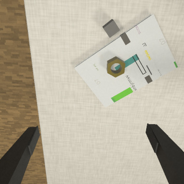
<question>Calculate the end-effector-frame translation, excluding approach, that aligns the gripper with the block. Answer in mm. No need to be exact.</question>
<answer>42 mm to the right and 54 mm up</answer>
<question>Exercise: find the lateral displacement from the fingertips to the nut. Answer in mm. No need to be exact.</question>
<answer>63 mm to the right</answer>
<question>The gripper must shift which way to line up with the book, left or right?</question>
<answer>right</answer>
<question>Still short of the block after the jaws advance 360 mm straight ahead? Answer yes or no.</question>
<answer>no</answer>
<question>How far is the nut beyond where the jaws currently end, along the gripper axis? Answer in mm. No need to be exact.</question>
<answer>248 mm</answer>
